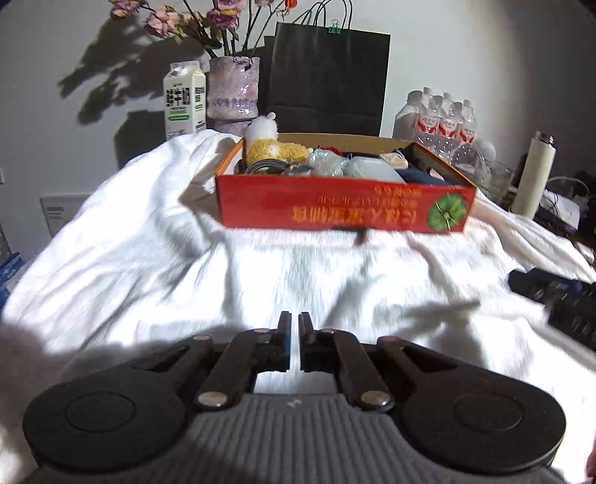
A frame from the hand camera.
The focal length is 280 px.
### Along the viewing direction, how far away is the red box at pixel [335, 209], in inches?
12.5 inches

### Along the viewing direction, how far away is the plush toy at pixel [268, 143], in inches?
16.3 inches

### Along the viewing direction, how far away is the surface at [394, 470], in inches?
1.4 inches

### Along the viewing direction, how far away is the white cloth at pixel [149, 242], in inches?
11.8 inches

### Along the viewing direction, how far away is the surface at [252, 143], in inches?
16.6 inches

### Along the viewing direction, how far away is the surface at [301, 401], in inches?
2.3 inches

